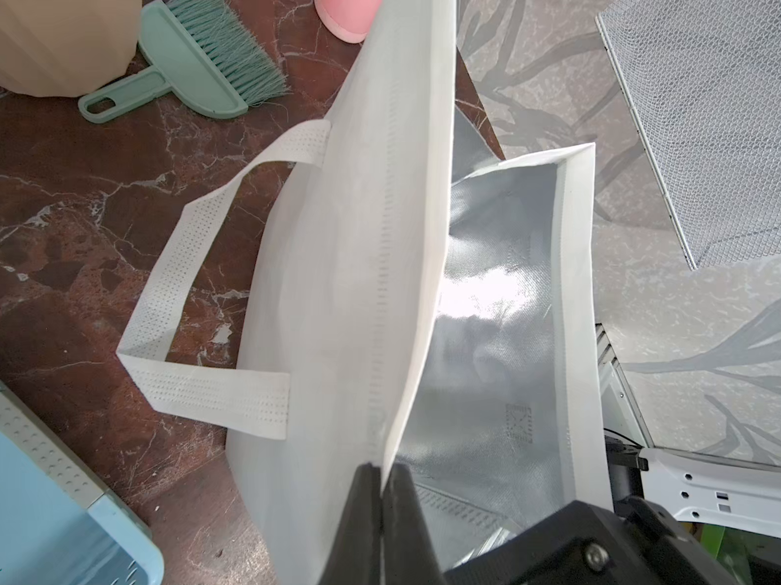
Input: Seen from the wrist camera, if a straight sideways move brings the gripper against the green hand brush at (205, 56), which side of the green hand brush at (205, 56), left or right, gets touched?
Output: Right
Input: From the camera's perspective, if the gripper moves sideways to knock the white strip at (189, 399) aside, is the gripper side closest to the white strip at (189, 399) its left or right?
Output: Left
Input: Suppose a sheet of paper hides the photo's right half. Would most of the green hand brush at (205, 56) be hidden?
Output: No
